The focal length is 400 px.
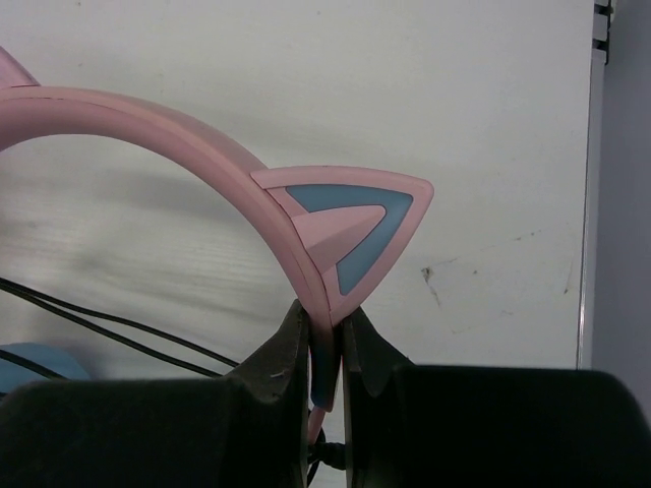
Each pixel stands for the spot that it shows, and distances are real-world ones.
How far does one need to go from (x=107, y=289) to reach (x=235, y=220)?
7.8 centimetres

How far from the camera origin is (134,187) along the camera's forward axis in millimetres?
223

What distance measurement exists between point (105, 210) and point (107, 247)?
0.02 metres

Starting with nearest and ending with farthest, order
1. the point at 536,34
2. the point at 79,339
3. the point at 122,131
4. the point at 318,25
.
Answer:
the point at 122,131, the point at 79,339, the point at 318,25, the point at 536,34

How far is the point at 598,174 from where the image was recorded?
0.28 meters

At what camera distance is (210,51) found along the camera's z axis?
0.784 ft

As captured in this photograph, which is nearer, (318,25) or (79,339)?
(79,339)

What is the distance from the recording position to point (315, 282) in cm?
11.4

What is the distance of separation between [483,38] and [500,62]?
20 millimetres

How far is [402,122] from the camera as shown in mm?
251

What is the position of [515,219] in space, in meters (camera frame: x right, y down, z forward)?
(0.118, -0.018, 0.255)

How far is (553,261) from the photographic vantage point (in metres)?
0.26

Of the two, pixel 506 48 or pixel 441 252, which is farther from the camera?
pixel 506 48

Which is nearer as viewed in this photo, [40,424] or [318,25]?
[40,424]

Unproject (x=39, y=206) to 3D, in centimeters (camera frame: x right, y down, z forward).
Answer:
(-15.8, -2.2, 21.5)

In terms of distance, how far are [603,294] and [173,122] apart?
28.2 centimetres

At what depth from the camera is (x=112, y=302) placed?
214mm

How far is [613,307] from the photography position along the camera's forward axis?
10.32 inches

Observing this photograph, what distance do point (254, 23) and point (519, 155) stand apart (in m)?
0.19

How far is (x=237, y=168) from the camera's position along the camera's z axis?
110 mm

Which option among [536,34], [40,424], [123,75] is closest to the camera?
[40,424]

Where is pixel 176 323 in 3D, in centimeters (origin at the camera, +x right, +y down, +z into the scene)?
(-8.4, 4.2, 21.8)

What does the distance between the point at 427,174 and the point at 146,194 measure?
0.17 m
